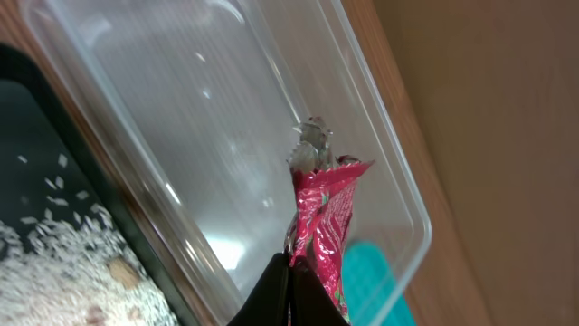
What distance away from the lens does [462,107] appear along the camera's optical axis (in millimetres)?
419

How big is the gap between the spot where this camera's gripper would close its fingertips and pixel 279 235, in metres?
0.21

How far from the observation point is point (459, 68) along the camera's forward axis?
0.40 m

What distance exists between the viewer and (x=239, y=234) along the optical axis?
275 millimetres

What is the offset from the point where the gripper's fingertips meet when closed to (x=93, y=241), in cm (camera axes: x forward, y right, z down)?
(11.5, -14.1, 2.2)

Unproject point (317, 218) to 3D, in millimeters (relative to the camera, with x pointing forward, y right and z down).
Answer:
(95, 9, 17)

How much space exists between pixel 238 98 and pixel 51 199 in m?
0.17

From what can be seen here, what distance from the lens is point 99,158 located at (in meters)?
0.22

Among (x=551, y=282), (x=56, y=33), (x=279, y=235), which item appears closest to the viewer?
(x=56, y=33)

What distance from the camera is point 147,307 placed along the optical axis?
0.736 ft

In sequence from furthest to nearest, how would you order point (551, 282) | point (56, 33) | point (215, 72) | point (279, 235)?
point (551, 282) > point (279, 235) > point (215, 72) > point (56, 33)

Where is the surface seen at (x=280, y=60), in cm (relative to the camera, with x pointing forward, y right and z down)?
(29.7, -1.1, -10.5)

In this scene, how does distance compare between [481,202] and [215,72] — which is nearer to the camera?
[215,72]

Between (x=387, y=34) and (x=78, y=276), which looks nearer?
(x=78, y=276)

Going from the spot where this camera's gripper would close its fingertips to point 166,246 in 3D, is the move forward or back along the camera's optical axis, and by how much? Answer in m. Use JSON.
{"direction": "forward", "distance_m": 0.142}

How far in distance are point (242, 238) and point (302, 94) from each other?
0.501 ft

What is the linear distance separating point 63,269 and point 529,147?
0.51 meters

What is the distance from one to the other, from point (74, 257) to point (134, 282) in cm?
4.5

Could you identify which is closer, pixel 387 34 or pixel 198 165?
pixel 198 165

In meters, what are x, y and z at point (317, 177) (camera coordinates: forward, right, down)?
(0.095, 0.009, 0.004)

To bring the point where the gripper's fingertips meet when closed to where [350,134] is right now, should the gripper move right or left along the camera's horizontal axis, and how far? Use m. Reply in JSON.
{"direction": "right", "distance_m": 0.057}

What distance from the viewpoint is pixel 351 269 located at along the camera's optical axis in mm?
354

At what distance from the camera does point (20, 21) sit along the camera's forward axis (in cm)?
19.7

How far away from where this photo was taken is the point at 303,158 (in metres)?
0.10

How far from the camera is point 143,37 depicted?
24.4 cm

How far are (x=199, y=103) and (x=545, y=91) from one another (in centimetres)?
39.4

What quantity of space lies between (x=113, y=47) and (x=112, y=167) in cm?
9.6
